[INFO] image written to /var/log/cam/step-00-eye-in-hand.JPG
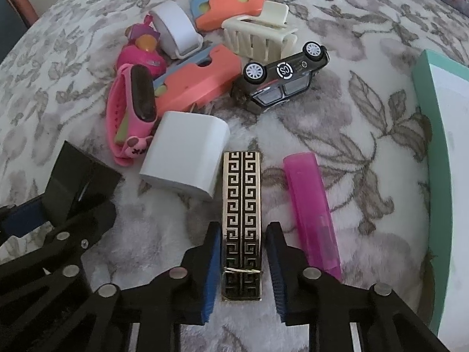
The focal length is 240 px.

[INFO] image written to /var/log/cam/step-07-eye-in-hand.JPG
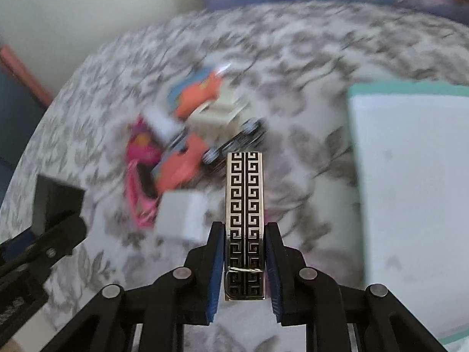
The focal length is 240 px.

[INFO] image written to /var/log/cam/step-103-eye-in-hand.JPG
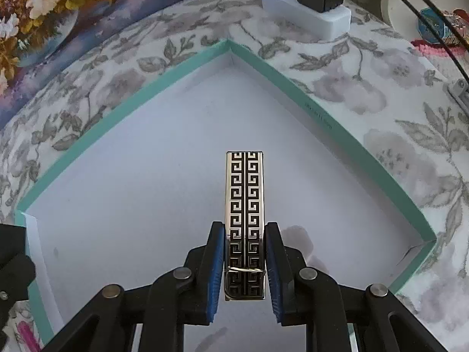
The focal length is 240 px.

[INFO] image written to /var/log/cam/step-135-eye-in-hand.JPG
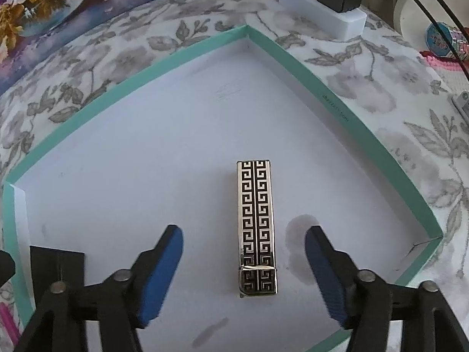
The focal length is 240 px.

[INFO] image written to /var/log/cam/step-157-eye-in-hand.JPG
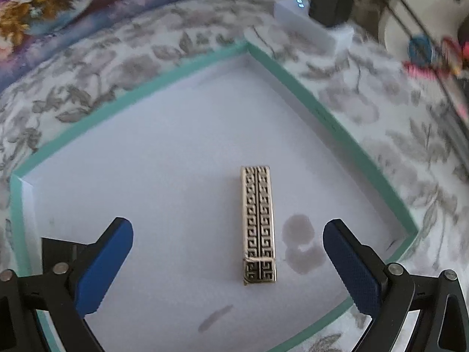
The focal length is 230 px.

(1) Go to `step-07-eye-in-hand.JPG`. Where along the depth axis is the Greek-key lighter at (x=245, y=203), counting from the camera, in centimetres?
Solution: 11.7 centimetres
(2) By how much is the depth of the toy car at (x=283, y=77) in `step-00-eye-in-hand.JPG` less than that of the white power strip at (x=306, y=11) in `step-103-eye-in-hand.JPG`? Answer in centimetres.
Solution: 7.8 centimetres
